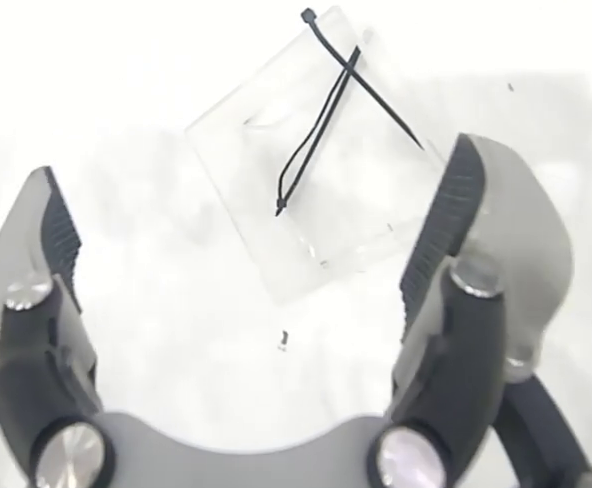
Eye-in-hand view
If I drew a straight line from the point at (246, 436) to the point at (146, 23), how long would it be (cm)?

26 centimeters

Looking at this photo, would you say the point at (146, 23) is nearer to the camera than the point at (175, 356)? Answer yes or no.

yes

Please tell me the depth of the point at (246, 436) as seen from the camera. Measure in cm.

29 centimeters

the depth at the point at (202, 19) (cm)?

23 centimeters

Is the point at (66, 412) more distant from the camera than 3 centimeters? Answer yes or no.

yes

Taking the point at (444, 468) as the reference, how far behind it is the point at (116, 194) in depth (cm)?

22 centimeters

